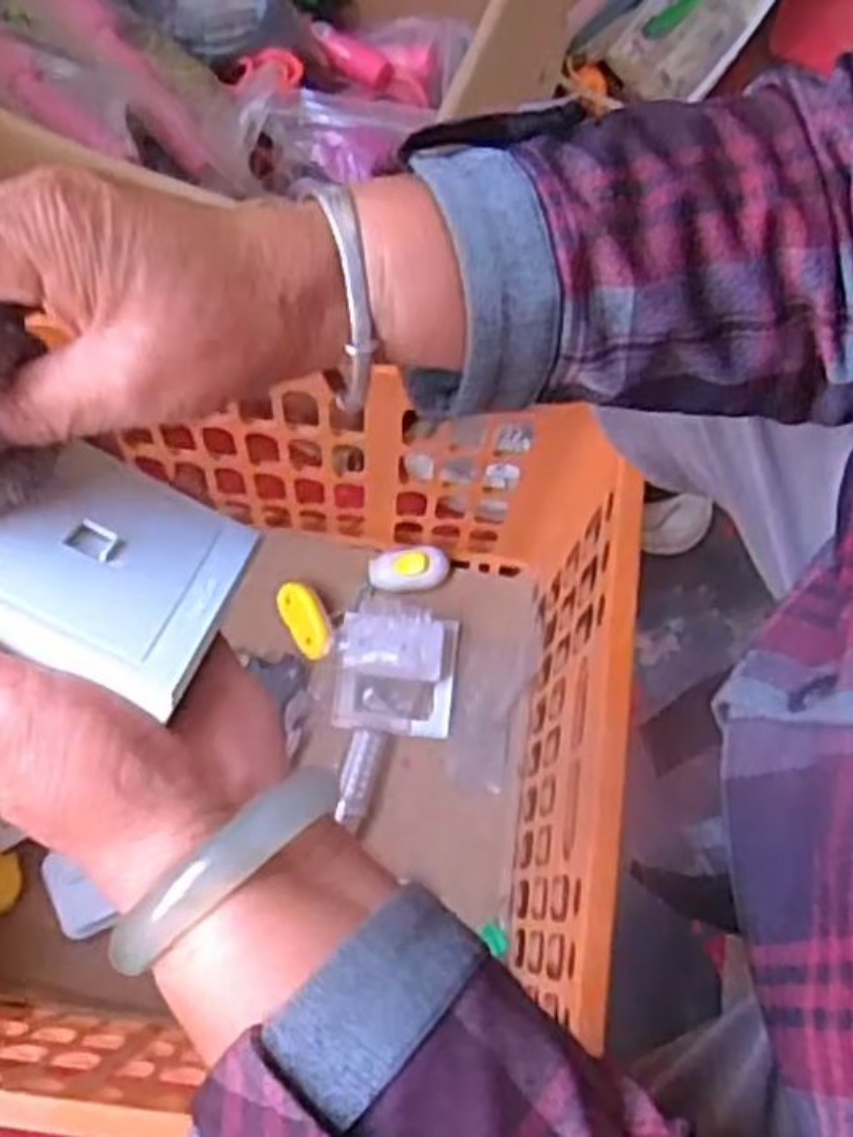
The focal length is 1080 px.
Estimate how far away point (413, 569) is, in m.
0.801
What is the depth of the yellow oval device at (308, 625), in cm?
79.5
